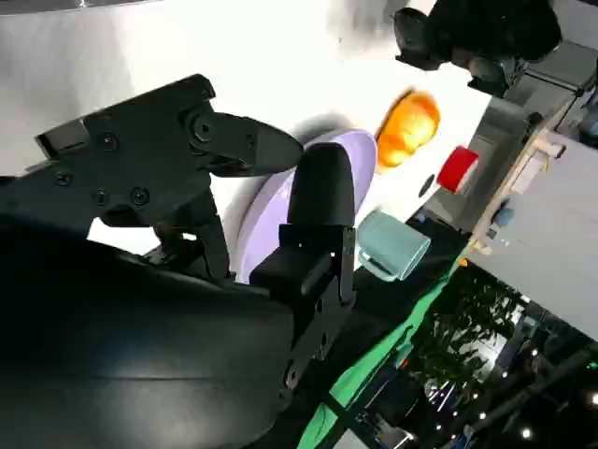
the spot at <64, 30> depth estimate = 13.9 cm
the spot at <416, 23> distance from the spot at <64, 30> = 22.4 cm
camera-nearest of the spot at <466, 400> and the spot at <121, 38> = The spot at <121, 38>
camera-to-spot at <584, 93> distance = 201.5 cm
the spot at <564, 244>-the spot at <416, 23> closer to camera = The spot at <416, 23>
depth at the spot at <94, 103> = 16.2 cm
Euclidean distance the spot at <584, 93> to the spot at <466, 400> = 407.3 cm
